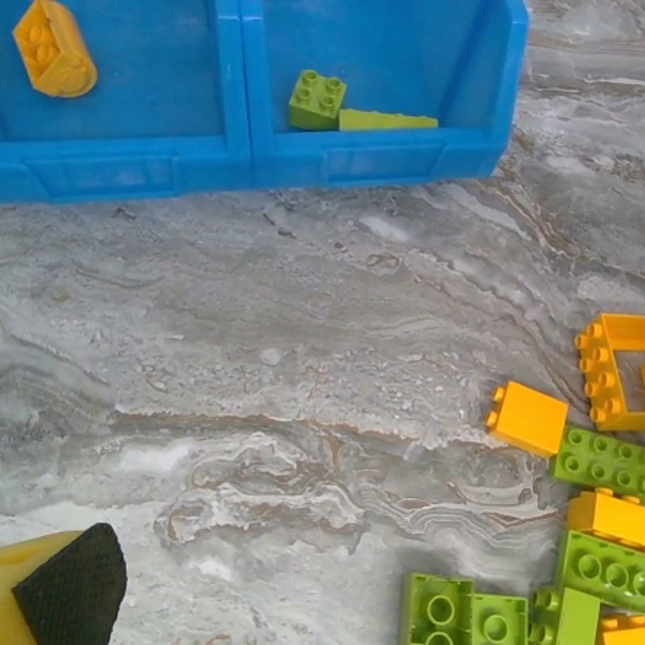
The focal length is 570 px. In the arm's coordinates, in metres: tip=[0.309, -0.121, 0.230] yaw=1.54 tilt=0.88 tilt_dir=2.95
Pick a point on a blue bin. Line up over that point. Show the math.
Blue bin: pixel (205, 161)
Where the gripper would land: (311, 590)
Offset right in the picture ≈ -0.073 m
Offset up in the picture ≈ 0.210 m
Picture right, in the arm's axes = (cos(yaw), sin(yaw)) = (cos(1.54), sin(1.54)) = (0.031, 1.000)
Picture up, in the arm's axes = (-sin(yaw), cos(yaw)) = (-1.000, 0.031)
Move = offset right × picture right + offset up × picture up = -0.073 × (0.031, 1.000) + 0.210 × (-1.000, 0.031) = (-0.212, -0.066) m
Goal = tip + move = (0.309, -0.121) + (-0.212, -0.066) = (0.097, -0.187) m
Distance to move = √((-0.212)² + (-0.066)²) = 0.222 m
Lined up already (within 0.02 m)? 0.222 ≥ 0.02, so no
